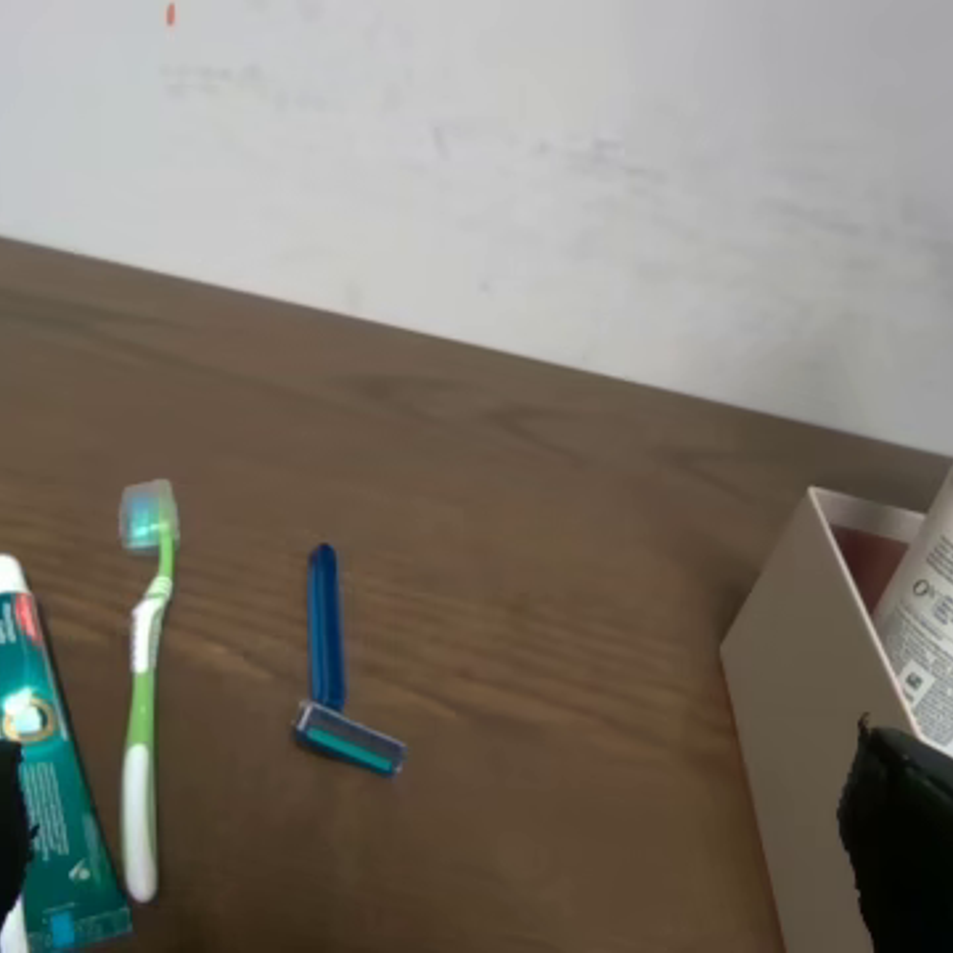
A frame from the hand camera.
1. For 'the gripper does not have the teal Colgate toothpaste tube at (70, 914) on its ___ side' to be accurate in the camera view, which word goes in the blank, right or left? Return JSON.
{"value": "right"}
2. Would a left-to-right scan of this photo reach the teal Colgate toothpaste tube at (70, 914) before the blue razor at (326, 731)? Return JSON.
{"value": "yes"}
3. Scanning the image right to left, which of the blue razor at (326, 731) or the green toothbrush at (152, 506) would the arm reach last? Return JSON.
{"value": "the green toothbrush"}
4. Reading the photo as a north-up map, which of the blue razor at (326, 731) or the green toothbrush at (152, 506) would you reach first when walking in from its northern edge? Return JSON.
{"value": "the green toothbrush"}
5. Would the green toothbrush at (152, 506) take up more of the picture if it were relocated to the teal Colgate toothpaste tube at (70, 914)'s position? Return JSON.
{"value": "yes"}
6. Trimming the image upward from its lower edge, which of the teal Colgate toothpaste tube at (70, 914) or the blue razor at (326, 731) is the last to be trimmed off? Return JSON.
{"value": "the blue razor"}
